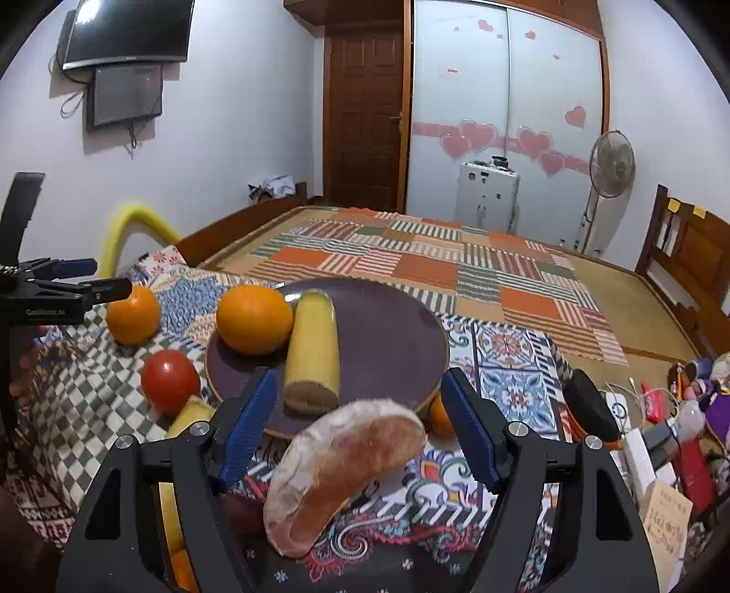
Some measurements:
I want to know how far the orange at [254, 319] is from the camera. Approx. 19.4 centimeters
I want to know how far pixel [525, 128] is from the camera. Approx. 140.5 centimeters
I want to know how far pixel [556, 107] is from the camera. Approx. 121.1 centimeters
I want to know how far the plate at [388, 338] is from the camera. Approx. 23.7 centimeters
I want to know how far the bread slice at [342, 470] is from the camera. Approx. 11.6 centimeters
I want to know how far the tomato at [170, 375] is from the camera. Approx. 15.7 centimeters
